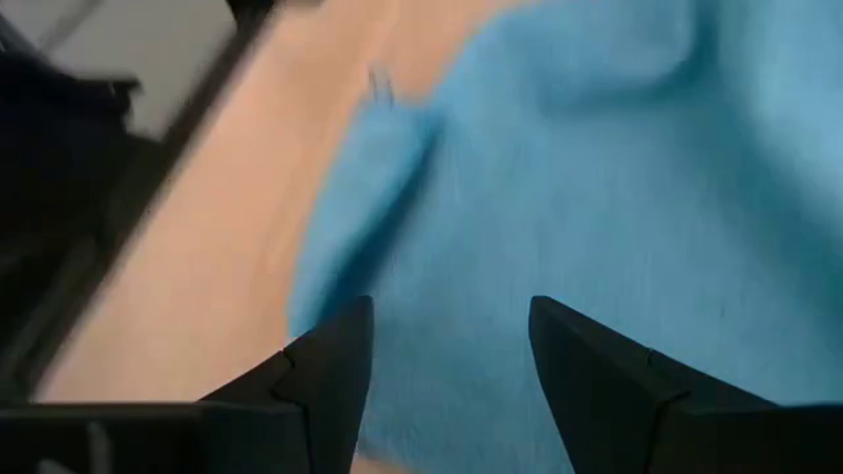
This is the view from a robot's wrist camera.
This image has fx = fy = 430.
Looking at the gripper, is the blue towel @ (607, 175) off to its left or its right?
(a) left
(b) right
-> b
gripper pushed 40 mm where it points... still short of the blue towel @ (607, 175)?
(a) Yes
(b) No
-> a
